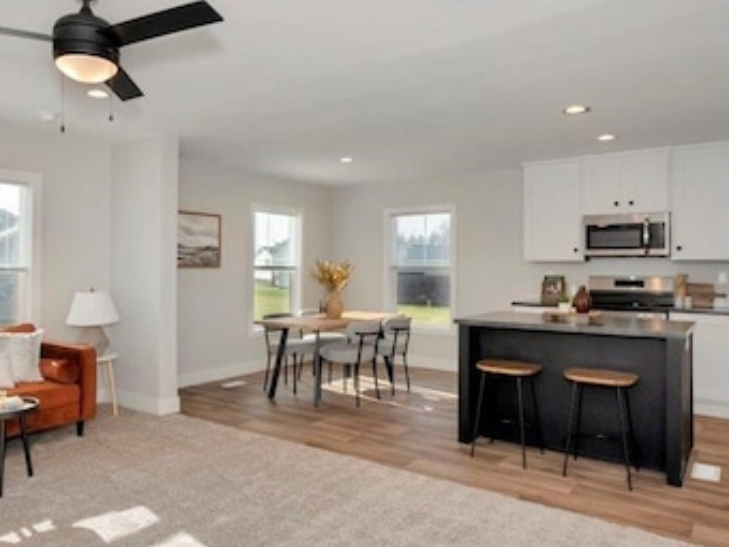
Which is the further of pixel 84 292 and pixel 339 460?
pixel 84 292

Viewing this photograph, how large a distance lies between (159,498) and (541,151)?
15.8 feet

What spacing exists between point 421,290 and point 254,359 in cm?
242

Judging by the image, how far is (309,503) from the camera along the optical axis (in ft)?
10.6

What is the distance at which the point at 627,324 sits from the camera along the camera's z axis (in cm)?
402

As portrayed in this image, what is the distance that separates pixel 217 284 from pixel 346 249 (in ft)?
7.50

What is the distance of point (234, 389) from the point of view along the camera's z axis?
6.20 meters

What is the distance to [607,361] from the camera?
415 centimetres

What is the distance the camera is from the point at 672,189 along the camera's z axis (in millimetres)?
5805

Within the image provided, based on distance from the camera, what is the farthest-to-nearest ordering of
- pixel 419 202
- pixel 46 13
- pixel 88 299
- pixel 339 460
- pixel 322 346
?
pixel 419 202, pixel 322 346, pixel 88 299, pixel 339 460, pixel 46 13

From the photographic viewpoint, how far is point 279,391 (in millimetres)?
6141

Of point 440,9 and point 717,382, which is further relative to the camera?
point 717,382

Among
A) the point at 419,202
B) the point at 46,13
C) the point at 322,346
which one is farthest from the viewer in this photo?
the point at 419,202

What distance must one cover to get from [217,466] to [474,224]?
186 inches

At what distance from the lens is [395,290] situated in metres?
8.10

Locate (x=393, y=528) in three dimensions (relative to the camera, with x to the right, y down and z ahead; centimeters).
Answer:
(13, 128, 295)

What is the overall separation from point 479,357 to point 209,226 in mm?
3575

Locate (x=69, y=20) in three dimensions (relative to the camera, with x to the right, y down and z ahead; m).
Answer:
(-1.23, -1.05, 2.28)

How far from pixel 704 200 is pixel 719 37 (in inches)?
112

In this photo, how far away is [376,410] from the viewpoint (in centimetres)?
536

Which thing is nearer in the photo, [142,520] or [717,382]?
[142,520]

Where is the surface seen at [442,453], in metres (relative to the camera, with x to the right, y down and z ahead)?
(0.54, 1.28, 4.18)

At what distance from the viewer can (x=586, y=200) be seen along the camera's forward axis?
20.4 feet
